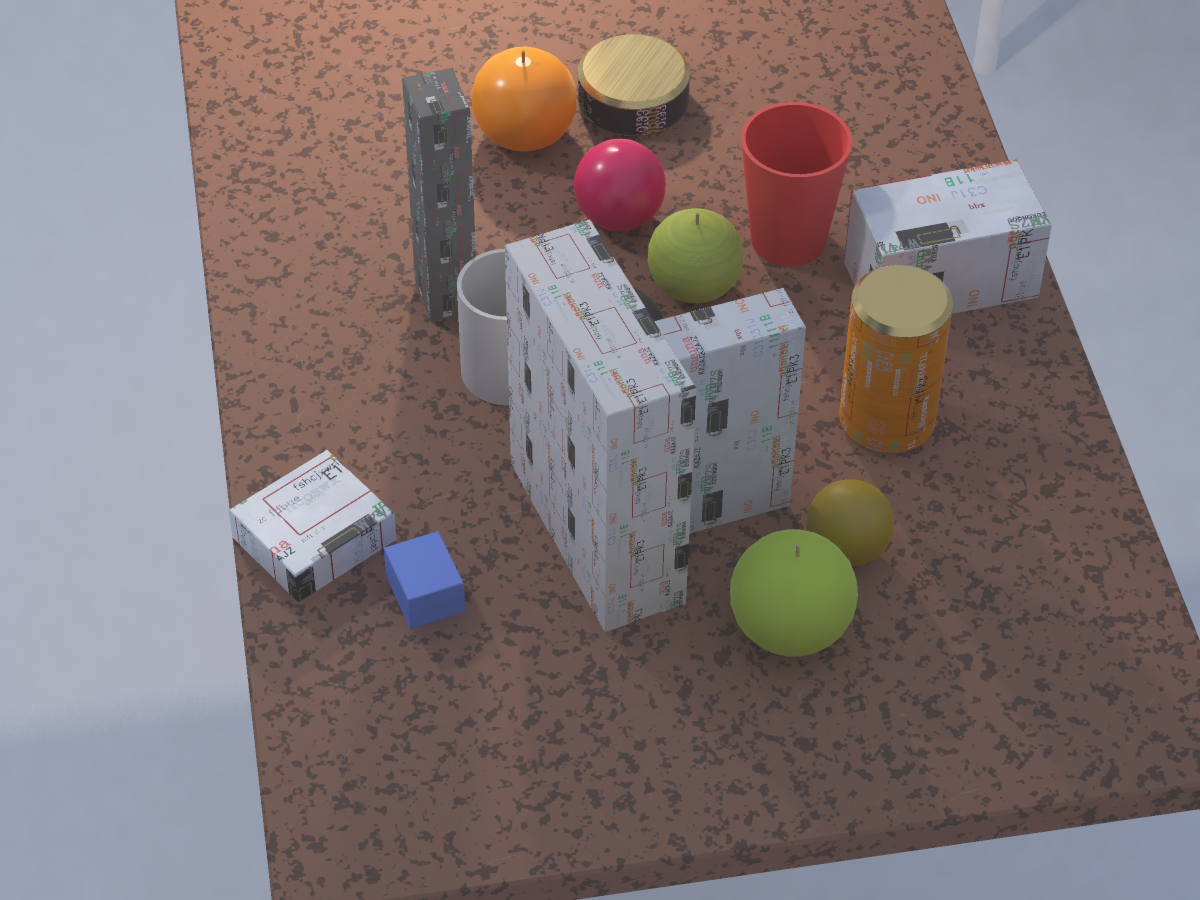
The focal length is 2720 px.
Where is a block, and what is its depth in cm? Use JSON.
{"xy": [424, 579], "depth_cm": 173.3}
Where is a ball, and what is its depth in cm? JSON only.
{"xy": [619, 185], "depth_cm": 193.9}
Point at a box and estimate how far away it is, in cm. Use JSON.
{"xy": [312, 525], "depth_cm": 176.4}
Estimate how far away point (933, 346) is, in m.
1.772
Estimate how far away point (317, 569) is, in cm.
175.1
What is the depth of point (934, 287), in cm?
178.0
